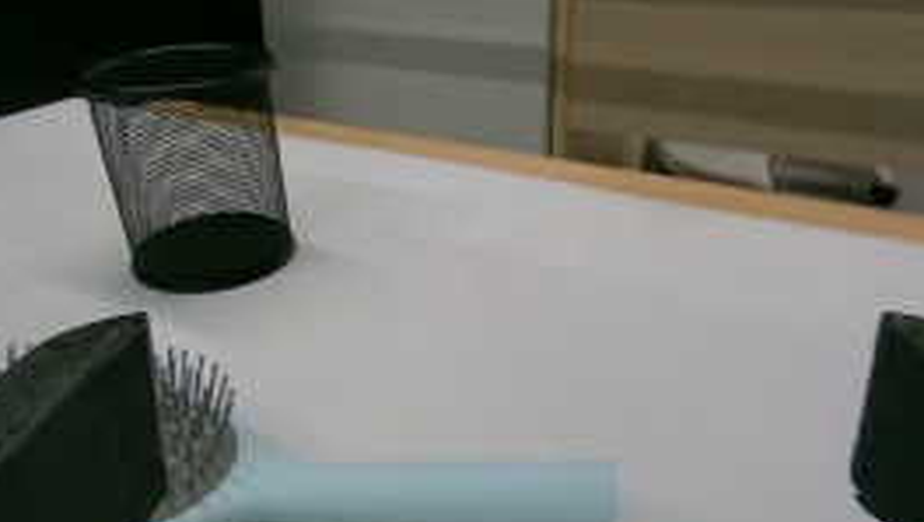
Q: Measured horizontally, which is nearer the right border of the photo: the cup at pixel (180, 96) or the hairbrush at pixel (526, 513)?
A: The hairbrush.
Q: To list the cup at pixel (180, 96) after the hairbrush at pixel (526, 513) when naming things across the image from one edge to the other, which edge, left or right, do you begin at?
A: Right.
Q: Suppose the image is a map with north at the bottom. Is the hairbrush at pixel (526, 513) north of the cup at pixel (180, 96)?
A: Yes.
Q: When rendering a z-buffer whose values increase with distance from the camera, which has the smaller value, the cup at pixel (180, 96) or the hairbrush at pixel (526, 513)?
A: The hairbrush.
